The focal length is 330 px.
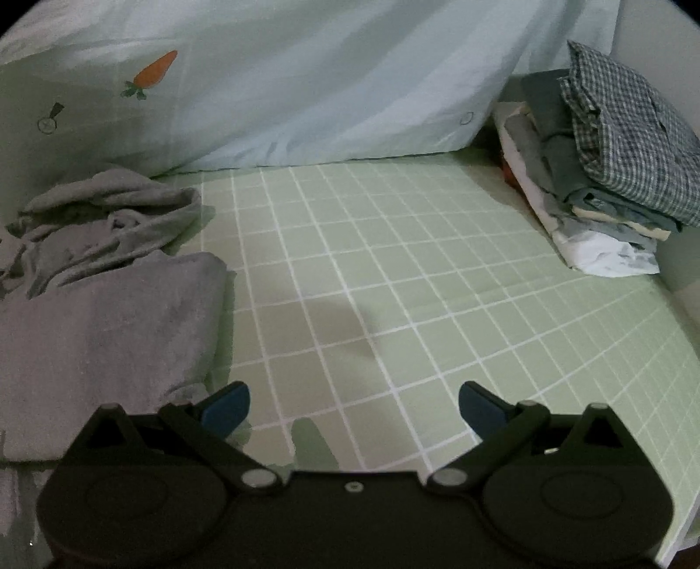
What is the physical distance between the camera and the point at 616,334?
0.942 ft

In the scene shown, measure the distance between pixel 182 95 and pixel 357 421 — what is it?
362 millimetres

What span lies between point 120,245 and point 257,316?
145mm

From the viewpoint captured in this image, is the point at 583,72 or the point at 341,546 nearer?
the point at 341,546

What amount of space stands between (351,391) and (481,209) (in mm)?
310

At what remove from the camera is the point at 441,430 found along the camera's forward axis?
19.9 centimetres

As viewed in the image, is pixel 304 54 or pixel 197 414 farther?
pixel 304 54

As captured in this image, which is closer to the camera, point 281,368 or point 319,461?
point 319,461

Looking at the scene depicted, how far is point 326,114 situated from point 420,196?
16.1 cm

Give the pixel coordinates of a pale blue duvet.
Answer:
(328, 88)

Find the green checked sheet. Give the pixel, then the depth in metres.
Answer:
(394, 285), 0.278 metres

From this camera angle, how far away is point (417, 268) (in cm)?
29.8

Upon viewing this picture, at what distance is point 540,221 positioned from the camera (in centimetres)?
41.5

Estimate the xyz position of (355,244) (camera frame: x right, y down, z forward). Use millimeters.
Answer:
(-1, -59, 307)

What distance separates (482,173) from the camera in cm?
48.2

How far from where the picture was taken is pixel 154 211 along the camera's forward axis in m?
0.287

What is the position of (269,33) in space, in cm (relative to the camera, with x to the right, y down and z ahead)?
(-9.2, -28.5, 24.4)

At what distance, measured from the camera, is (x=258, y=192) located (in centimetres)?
34.6

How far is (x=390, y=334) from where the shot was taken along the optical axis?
24.4 centimetres

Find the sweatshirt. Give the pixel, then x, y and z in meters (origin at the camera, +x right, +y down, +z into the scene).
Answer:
(101, 315), at (-0.193, 0.008, 0.191)
